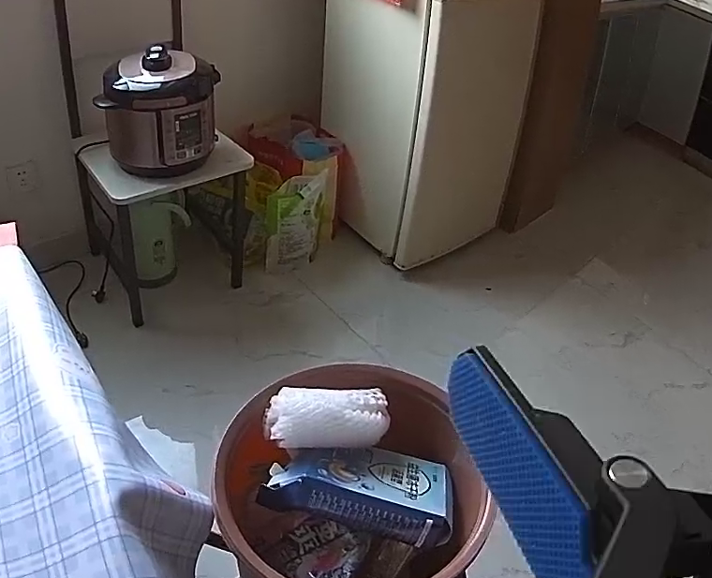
Question: Give me the range from the camera to the spot at [378, 551]. Answer in m. A rough figure will do.
Answer: 0.5 m.

Question: Along the camera's depth axis, how much farther is the spot at [686, 286] than the spot at [23, 298]? Answer in m. A rough figure will do.
Answer: 1.4 m.

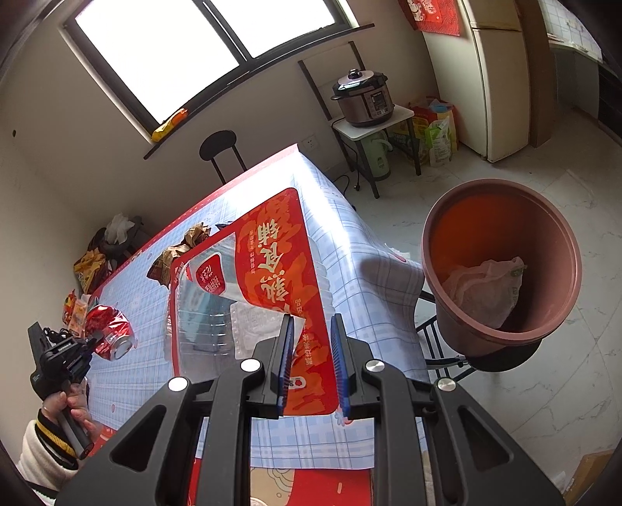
Question: Give me the range from the camera to the spot at [205, 75]. Answer in m. A rough figure will do.
Answer: 1.0 m.

